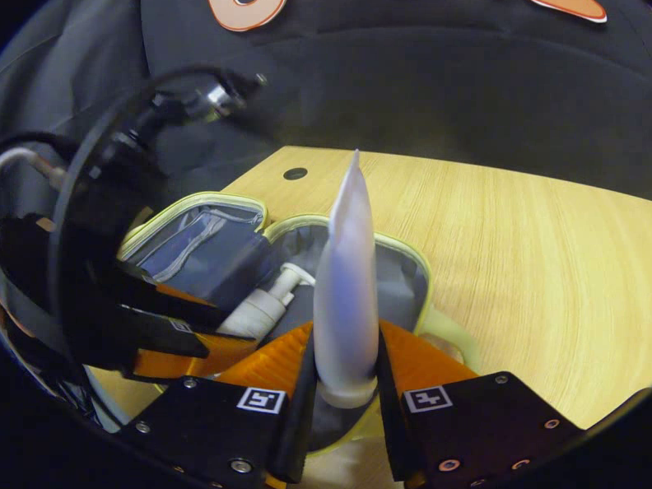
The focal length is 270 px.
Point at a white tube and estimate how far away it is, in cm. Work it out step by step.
Position in the image: (344, 291)
Opposite edges: (316, 279), (374, 279)
Size in the image = 374 − 316 = 58 px
Real size ≈ 2.3 cm
Depth = focal length × real size ÷ size in the image = 270 × 2.3 ÷ 58 = 10.7 cm
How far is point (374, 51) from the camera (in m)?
0.380
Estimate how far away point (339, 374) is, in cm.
9.4
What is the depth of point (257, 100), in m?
0.576
